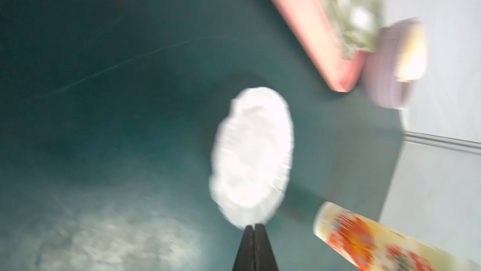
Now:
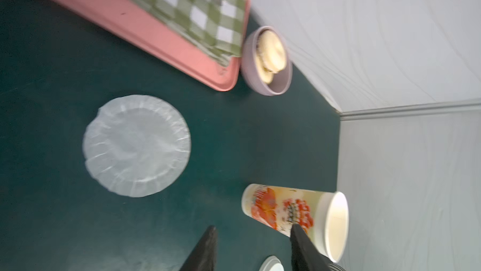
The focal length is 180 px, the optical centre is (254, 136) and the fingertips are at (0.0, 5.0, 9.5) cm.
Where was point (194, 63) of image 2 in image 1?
[322, 50]
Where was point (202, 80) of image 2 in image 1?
[323, 73]
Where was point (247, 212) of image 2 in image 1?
[320, 234]
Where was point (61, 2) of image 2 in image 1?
out of view
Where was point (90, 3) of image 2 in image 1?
out of view
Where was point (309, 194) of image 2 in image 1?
[428, 250]
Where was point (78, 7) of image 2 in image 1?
out of view
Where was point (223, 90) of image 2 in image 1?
[338, 90]
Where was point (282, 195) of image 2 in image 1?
[383, 237]
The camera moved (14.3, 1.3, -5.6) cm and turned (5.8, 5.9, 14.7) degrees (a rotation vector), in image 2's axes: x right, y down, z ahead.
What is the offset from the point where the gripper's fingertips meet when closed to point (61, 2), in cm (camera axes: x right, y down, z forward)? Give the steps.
In image 1: out of view, so can't triangulate
Estimated depth ≈ 17.4 cm
Right of the camera ≈ -18.8 cm
Down from the camera ≈ -12.2 cm
Offset = (right, down, depth) − fingertips = (-18.8, -12.2, 17.4) − (0.0, 5.0, 9.5) = (-18.8, -17.2, 7.9) cm
Between the fingers? no
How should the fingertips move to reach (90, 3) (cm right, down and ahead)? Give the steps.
In image 1: out of view, so can't triangulate
Estimated depth ≈ 18.9 cm
Right of the camera ≈ -17.4 cm
Down from the camera ≈ -13.2 cm
Offset = (right, down, depth) − fingertips = (-17.4, -13.2, 18.9) − (0.0, 5.0, 9.5) = (-17.4, -18.2, 9.4) cm
Between the fingers? no
